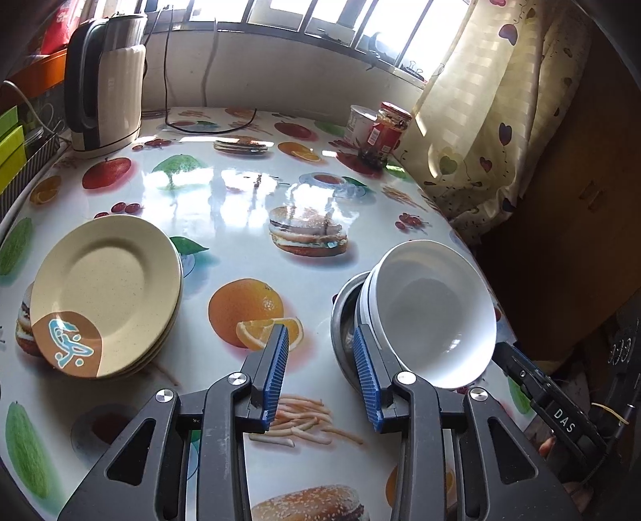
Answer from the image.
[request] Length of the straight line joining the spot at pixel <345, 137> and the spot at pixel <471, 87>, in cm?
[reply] around 36.1 centimetres
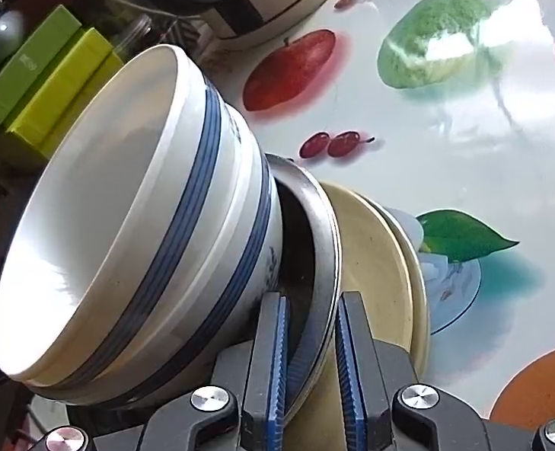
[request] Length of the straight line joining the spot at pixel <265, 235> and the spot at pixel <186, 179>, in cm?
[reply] around 2.9 centimetres
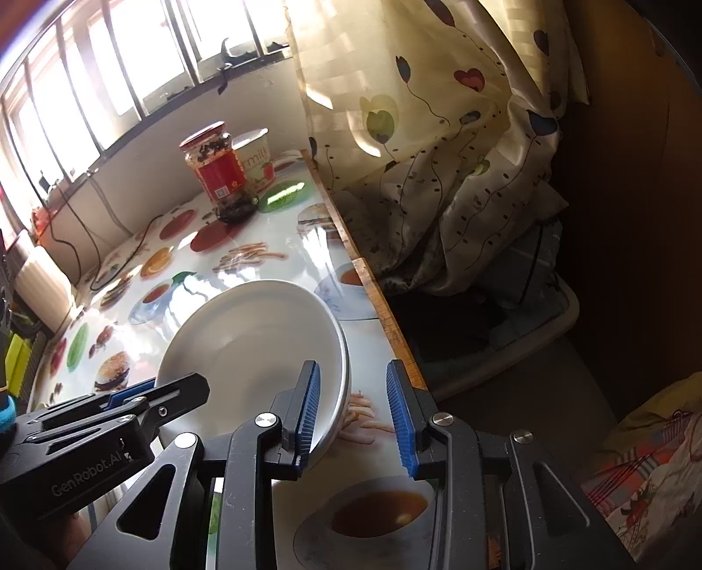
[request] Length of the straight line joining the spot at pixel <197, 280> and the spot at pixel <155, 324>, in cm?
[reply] around 7.1 centimetres
